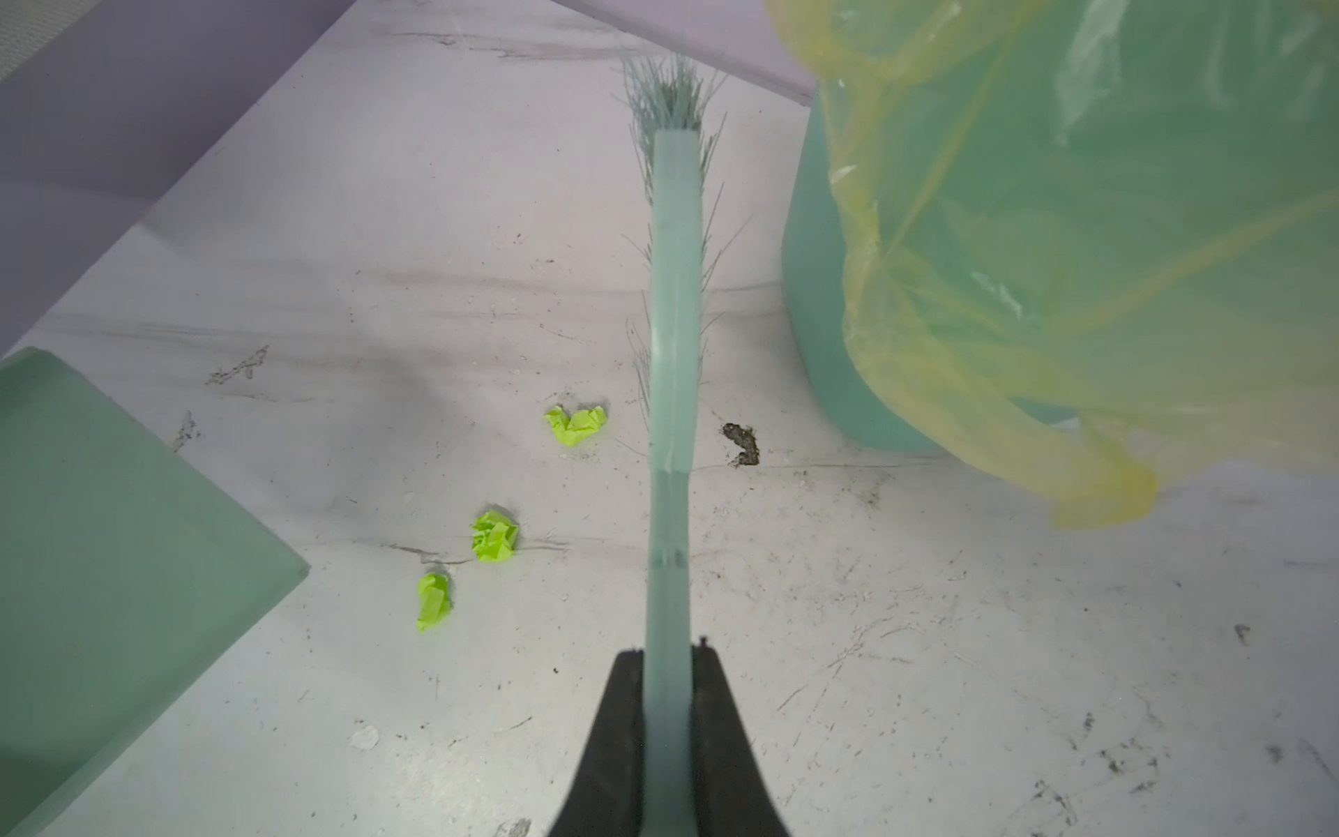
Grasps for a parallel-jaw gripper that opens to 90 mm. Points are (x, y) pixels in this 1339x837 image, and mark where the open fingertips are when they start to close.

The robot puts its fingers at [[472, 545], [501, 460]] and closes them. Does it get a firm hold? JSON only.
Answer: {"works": false, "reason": "slips"}

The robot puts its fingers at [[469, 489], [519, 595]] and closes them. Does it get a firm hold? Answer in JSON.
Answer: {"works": true}

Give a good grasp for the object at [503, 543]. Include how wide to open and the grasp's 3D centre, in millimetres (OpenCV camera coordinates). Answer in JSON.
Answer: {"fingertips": [[469, 498], [525, 580]], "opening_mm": 63, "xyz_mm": [-105, 80, 303]}

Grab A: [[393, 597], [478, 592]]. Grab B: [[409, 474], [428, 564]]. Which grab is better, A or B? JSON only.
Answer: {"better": "A", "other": "misses"}

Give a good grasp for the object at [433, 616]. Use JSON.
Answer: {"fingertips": [[405, 608], [466, 596]]}

